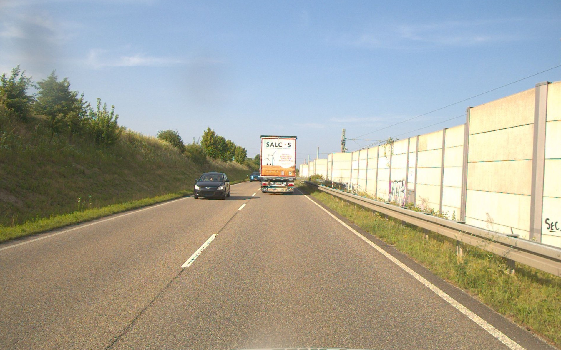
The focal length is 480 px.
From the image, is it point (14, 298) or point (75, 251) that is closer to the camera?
point (14, 298)

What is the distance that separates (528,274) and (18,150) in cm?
2044

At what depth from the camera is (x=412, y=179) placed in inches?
1272

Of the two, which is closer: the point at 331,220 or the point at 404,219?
the point at 404,219

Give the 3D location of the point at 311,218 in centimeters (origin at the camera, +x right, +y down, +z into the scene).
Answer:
(106, 142, 1635)

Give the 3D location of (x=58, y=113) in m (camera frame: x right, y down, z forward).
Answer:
(-13.39, -3.51, 28.71)

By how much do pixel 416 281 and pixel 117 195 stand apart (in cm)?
2108

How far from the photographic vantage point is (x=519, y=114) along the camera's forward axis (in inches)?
574

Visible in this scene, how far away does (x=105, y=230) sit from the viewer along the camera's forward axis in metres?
11.8

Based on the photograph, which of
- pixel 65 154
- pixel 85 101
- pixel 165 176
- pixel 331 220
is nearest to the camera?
pixel 331 220

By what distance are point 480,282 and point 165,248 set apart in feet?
18.8

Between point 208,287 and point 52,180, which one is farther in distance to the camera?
point 52,180

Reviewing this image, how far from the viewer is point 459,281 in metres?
6.77

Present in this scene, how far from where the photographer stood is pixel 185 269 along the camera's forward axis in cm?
733

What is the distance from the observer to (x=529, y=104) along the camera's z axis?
14086 millimetres

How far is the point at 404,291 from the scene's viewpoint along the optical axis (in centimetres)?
619

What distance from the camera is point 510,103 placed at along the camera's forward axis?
15249 millimetres

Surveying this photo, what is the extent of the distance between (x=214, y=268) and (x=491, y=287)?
4036mm

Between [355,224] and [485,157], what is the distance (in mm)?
5865

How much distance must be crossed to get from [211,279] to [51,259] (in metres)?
3.06

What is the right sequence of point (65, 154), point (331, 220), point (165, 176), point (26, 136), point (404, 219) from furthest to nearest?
1. point (165, 176)
2. point (65, 154)
3. point (26, 136)
4. point (331, 220)
5. point (404, 219)

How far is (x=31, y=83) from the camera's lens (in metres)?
26.9

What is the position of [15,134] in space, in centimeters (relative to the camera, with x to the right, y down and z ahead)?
(-1224, -179, 2203)
